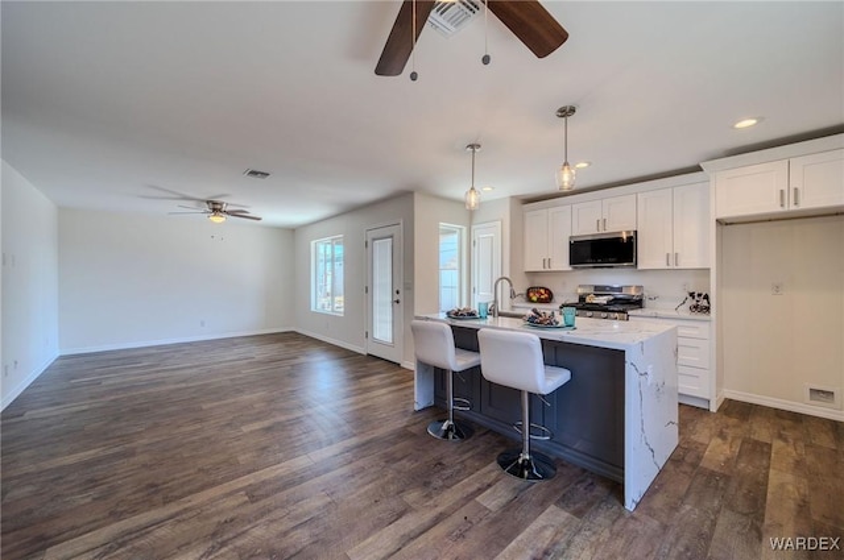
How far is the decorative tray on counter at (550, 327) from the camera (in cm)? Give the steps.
Endpoints: (525, 325), (576, 327)
Physical size ≈ 36.1 cm
Size in pixels = √((576 − 525)² + (327 − 325)²) = 51 px
Focal length ≈ 340 px
Distance = focal length × physical size / size in pixels = 340 × 36.1 / 51 = 240.7 cm
